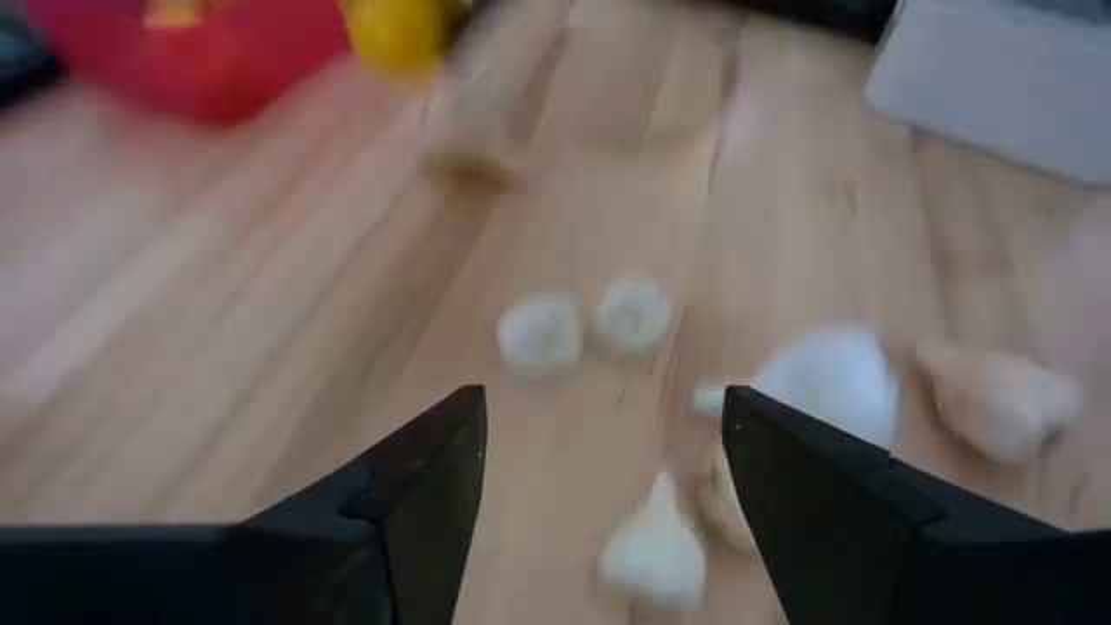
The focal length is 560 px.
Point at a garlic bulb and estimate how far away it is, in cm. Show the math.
Position in the image: (653, 556)
Endpoints: (627, 520), (705, 580)
Size in pixels = sqrt((705 - 627)^2 + (580 - 520)^2) = 98 px
Physical size: about 3.4 cm
Depth = focal length * physical size / size in pixels = 560 * 3.4 / 98 = 19.4 cm
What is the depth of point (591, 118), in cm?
37.6
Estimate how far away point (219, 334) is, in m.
0.243
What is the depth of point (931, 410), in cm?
25.9
